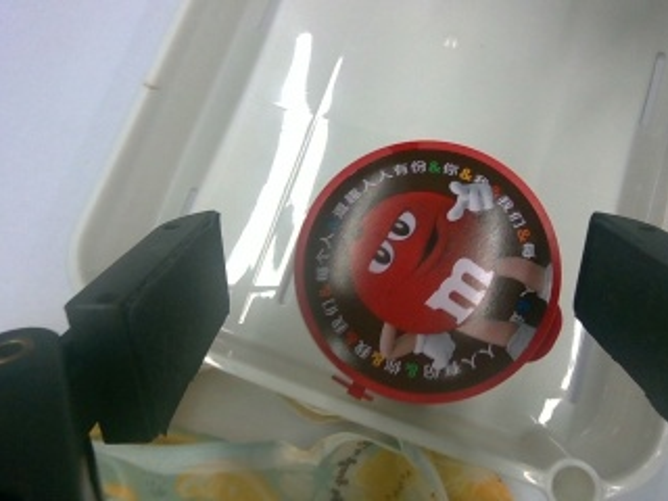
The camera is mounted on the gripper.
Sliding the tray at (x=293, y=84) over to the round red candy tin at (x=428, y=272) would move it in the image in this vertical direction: down.
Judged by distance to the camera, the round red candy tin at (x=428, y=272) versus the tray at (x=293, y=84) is closer.
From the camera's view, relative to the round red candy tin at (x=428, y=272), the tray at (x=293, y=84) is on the left.
